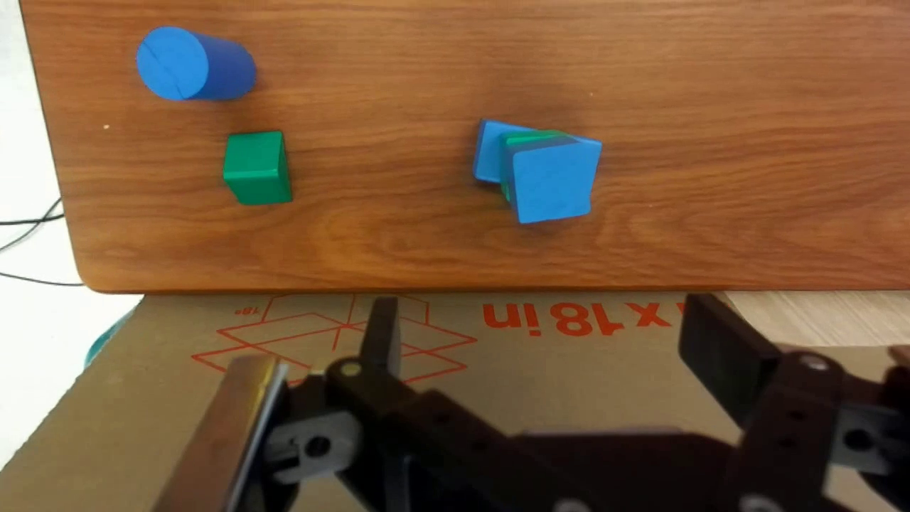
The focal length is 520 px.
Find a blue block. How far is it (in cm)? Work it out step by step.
Position in the image: (197, 66)
Edges: (187, 99), (204, 35)
Span in pixels = sqrt((204 - 187)^2 + (99 - 35)^2) = 66 px
Physical span ≈ 2.8 cm
Depth = focal length * physical span / span in pixels = 520 * 2.8 / 66 = 22.1 cm
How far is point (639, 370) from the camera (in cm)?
28.3
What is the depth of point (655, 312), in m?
0.321
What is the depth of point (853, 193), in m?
0.299
